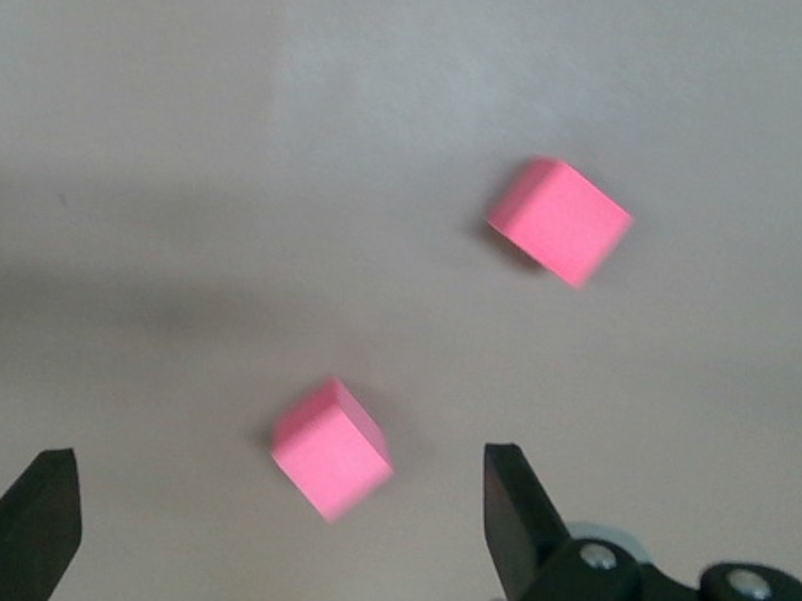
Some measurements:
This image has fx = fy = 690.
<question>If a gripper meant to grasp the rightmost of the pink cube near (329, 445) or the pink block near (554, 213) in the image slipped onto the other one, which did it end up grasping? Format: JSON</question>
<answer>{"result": "the pink cube"}</answer>
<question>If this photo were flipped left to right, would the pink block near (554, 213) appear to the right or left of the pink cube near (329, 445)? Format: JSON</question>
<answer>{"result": "left"}</answer>
